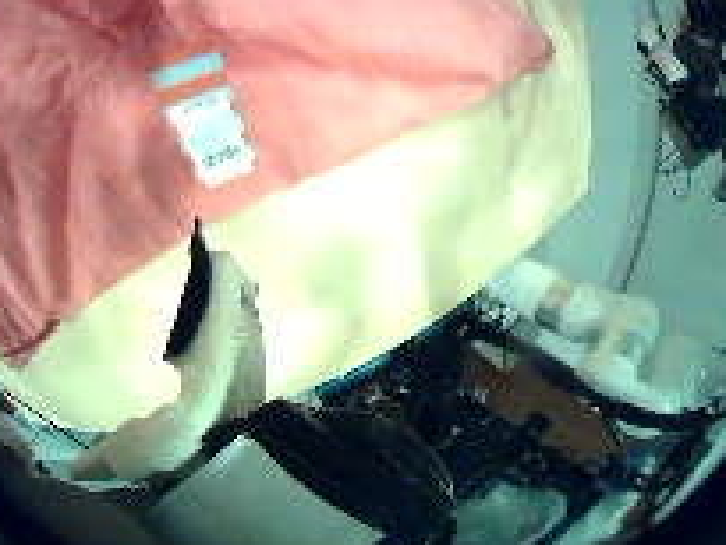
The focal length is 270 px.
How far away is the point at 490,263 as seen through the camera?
415 mm

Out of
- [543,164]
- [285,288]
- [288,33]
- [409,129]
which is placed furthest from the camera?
[543,164]

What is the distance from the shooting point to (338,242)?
254 millimetres

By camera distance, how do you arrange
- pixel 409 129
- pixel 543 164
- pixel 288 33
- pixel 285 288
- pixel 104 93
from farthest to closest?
pixel 543 164 → pixel 285 288 → pixel 409 129 → pixel 288 33 → pixel 104 93

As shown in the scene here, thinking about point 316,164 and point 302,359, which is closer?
point 316,164

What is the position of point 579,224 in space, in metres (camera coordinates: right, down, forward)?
(0.978, -0.108, 1.044)

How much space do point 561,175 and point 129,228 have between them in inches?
24.85

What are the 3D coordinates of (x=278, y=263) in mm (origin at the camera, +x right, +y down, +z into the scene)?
(-73, -5, 237)

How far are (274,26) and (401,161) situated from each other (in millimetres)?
168

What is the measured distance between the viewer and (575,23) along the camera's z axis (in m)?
0.283

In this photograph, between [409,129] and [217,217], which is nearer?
[217,217]

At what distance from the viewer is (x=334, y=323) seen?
0.309m

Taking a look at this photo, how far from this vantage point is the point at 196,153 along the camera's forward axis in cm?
13.0

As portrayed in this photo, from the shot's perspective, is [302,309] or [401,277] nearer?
[302,309]

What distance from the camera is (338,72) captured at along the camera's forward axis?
0.154 m

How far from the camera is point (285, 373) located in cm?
32.0

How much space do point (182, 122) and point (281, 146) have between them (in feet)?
0.230

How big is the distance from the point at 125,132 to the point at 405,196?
0.787 ft

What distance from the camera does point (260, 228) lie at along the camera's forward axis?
0.211m

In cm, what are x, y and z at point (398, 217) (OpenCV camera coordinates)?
(3.6, -5.4, 27.4)

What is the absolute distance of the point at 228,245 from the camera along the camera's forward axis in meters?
0.208

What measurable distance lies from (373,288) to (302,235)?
0.360ft

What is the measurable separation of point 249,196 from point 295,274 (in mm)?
93
